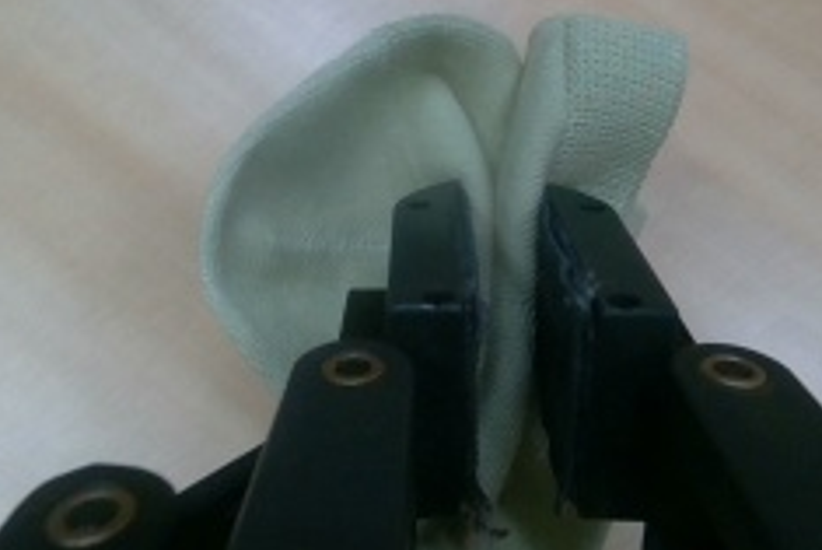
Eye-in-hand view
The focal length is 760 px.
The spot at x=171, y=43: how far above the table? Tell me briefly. It's 0 inches up.
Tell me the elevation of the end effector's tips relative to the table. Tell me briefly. The tips are 2 inches up.
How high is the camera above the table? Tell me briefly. The camera is at 6 inches.
